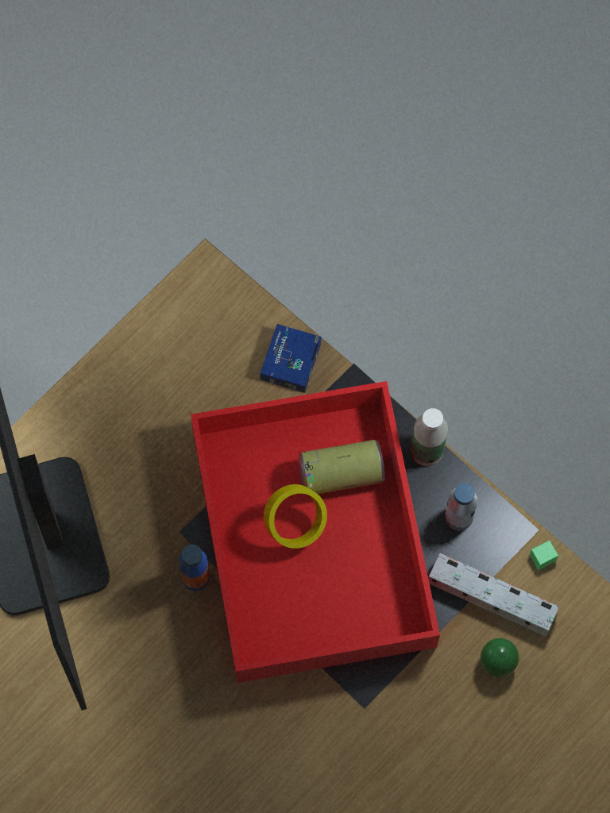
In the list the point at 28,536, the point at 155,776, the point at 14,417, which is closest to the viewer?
the point at 28,536

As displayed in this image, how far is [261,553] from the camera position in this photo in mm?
3233

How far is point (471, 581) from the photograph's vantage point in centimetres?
318.5

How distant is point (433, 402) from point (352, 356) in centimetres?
18.6

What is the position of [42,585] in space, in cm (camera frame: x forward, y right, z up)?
(269.6, -32.8, -22.4)

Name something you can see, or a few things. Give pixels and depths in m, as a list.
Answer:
- box (291, 358): 3.314 m

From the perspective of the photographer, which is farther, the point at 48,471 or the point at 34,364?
the point at 34,364

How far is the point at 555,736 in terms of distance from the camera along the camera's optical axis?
3.143m

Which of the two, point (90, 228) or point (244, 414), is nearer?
point (244, 414)

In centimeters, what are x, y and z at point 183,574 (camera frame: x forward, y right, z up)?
(314.9, -17.7, -24.6)

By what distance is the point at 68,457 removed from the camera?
129.07 inches

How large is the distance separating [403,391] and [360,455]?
3.330 feet

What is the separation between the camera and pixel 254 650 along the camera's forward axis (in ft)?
10.438

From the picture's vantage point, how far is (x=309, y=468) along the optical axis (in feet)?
10.533

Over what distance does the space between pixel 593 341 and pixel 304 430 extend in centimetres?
112.8

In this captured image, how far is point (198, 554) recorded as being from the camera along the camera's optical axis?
310.7 cm

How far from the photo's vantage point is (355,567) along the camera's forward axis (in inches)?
127.02

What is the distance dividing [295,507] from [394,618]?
0.227 m
